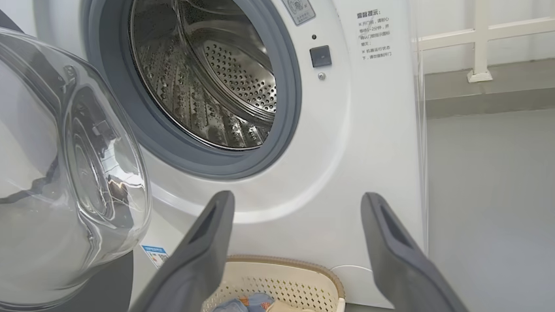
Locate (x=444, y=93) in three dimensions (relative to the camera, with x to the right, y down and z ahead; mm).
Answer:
(555, -211, 1075)

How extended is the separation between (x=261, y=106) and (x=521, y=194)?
0.65 m

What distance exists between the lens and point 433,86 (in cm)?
113.2

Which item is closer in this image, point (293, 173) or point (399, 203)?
point (399, 203)

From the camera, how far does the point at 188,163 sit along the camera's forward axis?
53.6 cm

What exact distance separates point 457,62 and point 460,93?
16.1cm

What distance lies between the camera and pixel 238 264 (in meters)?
0.59

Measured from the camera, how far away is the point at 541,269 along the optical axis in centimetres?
53.7

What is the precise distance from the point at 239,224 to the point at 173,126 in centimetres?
21.5

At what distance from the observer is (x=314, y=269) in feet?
1.70

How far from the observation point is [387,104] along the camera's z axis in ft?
1.14

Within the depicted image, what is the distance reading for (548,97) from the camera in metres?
0.94

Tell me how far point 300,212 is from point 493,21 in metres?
1.02

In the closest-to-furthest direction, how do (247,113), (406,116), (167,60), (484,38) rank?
(406,116) < (167,60) < (247,113) < (484,38)

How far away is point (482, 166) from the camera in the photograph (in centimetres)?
82.3

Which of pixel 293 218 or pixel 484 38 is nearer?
pixel 293 218

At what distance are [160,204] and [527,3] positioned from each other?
1.20 m

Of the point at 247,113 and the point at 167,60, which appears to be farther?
the point at 247,113

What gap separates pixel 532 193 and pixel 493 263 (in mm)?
235

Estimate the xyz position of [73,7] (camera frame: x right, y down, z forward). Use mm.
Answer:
(-279, -203, 455)

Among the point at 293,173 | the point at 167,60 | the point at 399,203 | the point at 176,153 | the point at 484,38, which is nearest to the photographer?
the point at 399,203

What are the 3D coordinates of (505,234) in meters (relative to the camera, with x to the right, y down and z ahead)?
(0.457, 0.158, 0.623)

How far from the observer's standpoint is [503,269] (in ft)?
1.84
